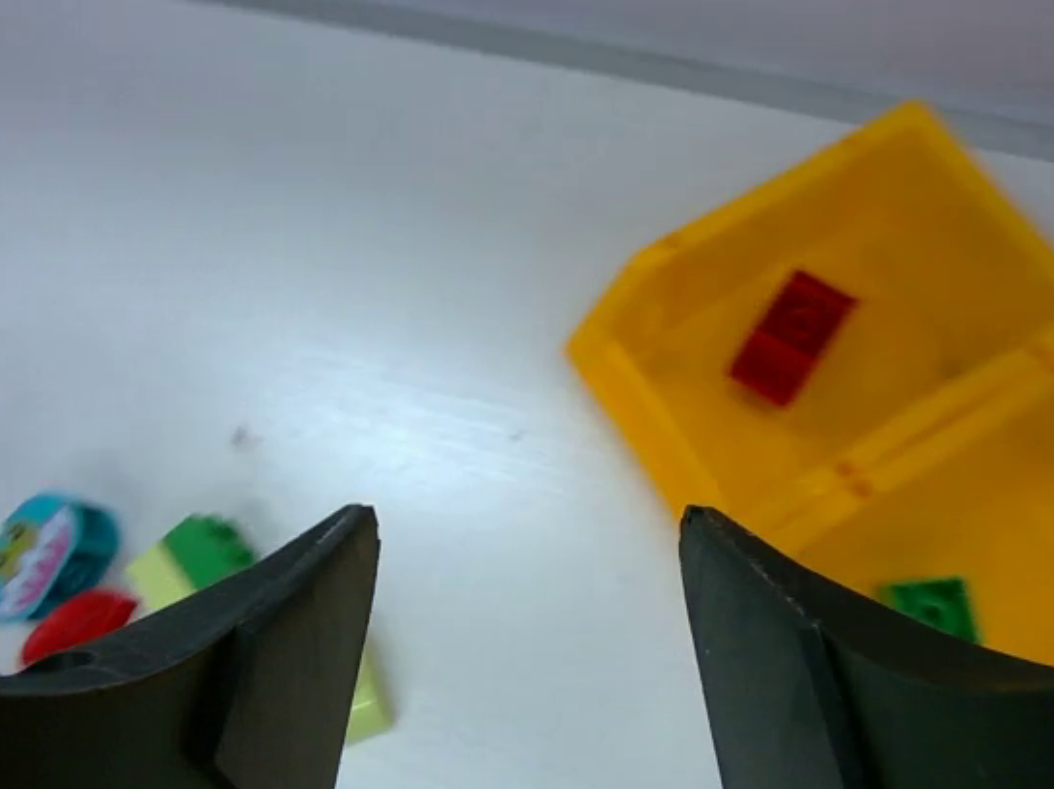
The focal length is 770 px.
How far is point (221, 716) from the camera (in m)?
0.079
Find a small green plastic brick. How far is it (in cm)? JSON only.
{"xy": [207, 548], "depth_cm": 34.1}
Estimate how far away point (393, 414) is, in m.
0.382
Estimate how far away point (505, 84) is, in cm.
43.3
